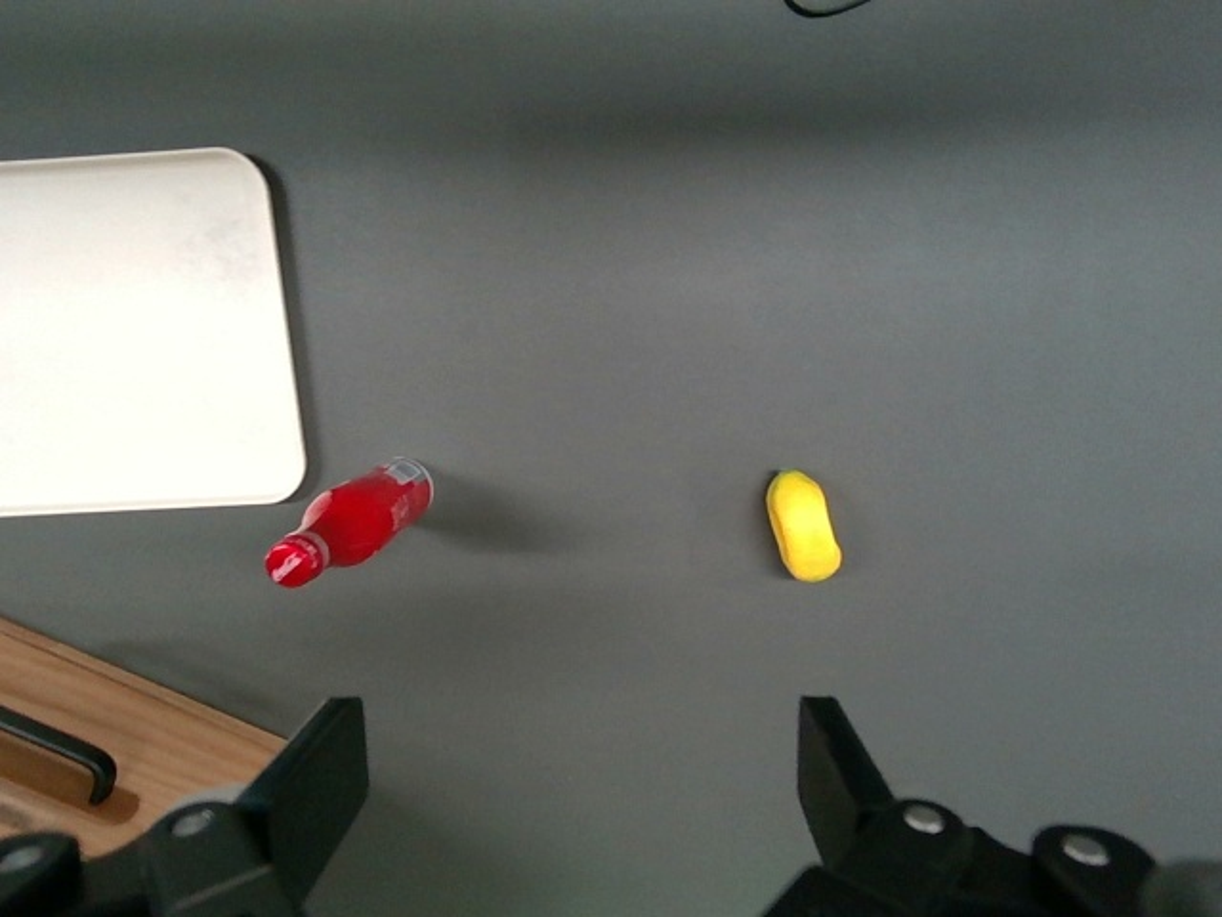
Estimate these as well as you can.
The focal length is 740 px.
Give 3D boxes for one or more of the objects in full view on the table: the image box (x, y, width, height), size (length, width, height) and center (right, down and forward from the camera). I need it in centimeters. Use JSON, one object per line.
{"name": "red bottle", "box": [265, 458, 168, 130], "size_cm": [4.9, 4.4, 18.2], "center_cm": [-16.2, 3.5, 49.6]}
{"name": "yellow toy", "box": [766, 470, 76, 113], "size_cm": [8.0, 4.2, 5.1], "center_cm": [14.2, 4.9, 55.7]}

